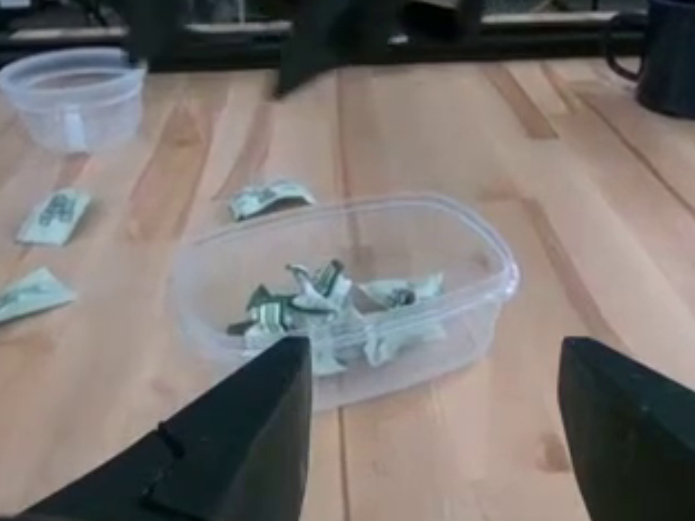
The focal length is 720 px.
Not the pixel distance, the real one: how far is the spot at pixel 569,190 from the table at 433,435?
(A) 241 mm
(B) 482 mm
A
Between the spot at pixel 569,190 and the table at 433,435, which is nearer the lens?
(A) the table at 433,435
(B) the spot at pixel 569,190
A
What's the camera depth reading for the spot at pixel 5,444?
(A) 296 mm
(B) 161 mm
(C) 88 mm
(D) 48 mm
A
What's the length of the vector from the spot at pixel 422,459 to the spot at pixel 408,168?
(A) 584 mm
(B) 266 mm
B
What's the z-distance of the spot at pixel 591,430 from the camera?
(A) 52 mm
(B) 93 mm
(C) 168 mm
B
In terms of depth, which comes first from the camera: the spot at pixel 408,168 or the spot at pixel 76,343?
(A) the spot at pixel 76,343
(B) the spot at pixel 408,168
A
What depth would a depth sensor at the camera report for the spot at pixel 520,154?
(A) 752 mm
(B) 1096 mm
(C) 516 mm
C
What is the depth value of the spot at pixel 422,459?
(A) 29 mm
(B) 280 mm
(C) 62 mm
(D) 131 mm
B
